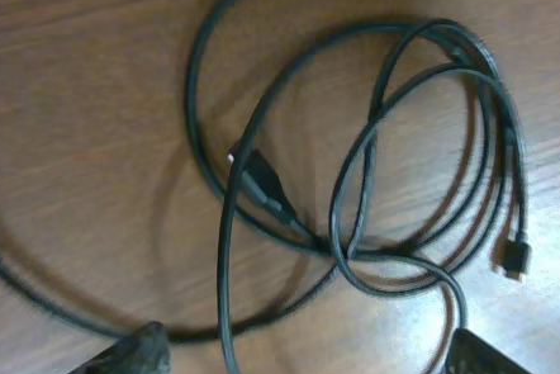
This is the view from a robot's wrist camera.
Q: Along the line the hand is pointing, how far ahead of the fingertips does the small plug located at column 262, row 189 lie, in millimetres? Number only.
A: 136
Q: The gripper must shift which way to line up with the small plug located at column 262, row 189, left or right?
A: left
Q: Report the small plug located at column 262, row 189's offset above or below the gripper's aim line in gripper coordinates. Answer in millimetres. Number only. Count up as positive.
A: -21
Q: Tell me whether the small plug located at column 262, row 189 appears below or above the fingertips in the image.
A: above
